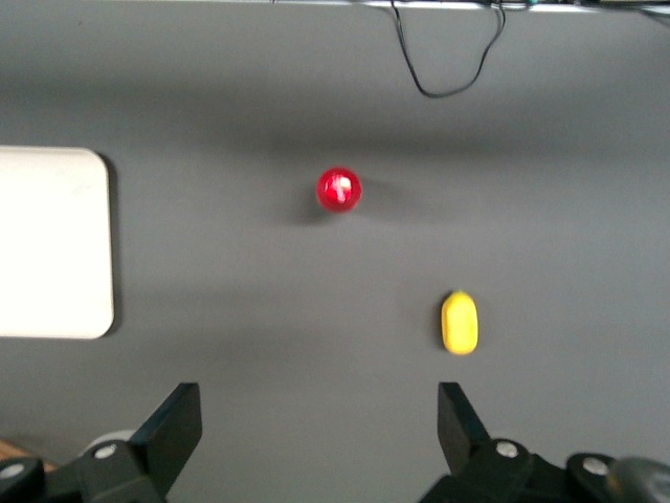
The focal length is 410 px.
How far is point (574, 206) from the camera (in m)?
0.567
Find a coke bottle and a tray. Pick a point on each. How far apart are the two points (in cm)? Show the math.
Coke bottle: at (339, 189), depth: about 40.6 cm
Tray: at (52, 241), depth: about 56.4 cm
Difference in the image plane: about 40.8 cm
Depth difference = 56.4 - 40.6 = 15.8 cm
Distance = sqrt(difference in the image plane^2 + depth difference^2) = sqrt(40.8^2 + 15.8^2) = 43.8 cm
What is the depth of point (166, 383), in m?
0.592
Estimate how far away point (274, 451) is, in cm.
60.6
